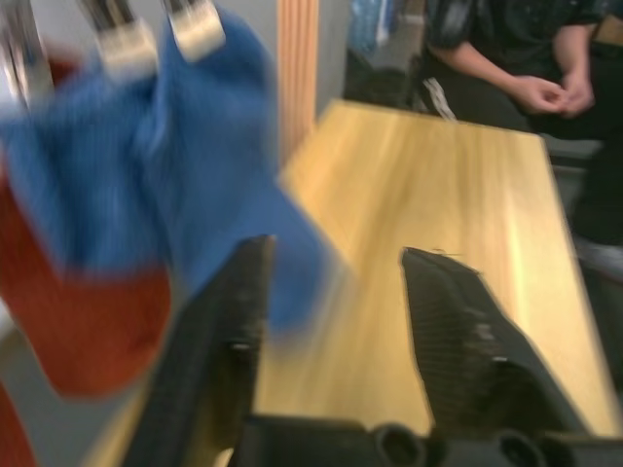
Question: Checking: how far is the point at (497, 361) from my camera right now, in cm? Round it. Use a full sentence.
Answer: Relative to the camera, the point at (497, 361) sits at a depth of 6 centimetres.

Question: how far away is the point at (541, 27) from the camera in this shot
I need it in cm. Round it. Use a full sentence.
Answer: Looking through the camera, the point at (541, 27) is about 90 centimetres away.

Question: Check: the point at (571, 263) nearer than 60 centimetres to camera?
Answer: Yes.

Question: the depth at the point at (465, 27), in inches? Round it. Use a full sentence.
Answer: In camera coordinates, the point at (465, 27) has a depth of 35 inches.

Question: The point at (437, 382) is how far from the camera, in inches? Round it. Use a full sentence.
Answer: The z-distance from the camera to the point at (437, 382) is 3 inches.

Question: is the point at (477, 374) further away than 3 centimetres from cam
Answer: Yes.

